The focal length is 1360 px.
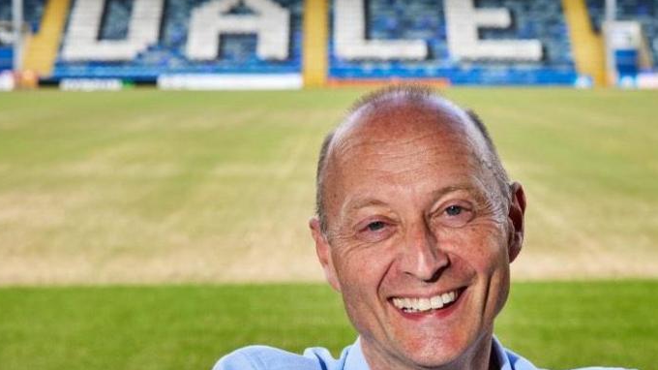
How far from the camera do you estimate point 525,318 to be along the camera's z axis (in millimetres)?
8691

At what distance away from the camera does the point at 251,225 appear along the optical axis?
1324 centimetres

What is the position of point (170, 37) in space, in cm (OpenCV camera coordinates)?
(-642, -598, 5590)

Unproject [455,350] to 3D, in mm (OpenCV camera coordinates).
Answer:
(214, 279, 2283)

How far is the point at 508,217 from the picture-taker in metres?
2.42

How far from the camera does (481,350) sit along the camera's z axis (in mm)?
2336

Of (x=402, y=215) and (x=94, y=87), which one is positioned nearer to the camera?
(x=402, y=215)

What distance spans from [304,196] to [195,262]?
463cm

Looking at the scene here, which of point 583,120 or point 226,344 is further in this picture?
point 583,120

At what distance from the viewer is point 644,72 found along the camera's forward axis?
53.7 meters

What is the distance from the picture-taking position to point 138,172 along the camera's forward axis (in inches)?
715

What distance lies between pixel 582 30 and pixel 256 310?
4898 cm

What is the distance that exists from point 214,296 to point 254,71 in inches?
1765

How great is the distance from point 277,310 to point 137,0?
51.1 meters

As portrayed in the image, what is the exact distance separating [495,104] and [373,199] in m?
33.2

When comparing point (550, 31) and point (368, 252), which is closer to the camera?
point (368, 252)

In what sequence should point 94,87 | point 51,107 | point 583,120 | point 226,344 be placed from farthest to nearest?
point 94,87
point 51,107
point 583,120
point 226,344

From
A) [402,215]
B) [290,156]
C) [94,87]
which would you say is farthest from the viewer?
[94,87]

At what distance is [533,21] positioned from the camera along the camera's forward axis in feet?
187

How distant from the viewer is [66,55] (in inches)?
2169

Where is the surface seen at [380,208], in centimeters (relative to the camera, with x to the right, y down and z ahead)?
(9, 4, 231)

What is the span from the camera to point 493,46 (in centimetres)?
5484

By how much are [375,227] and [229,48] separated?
176ft
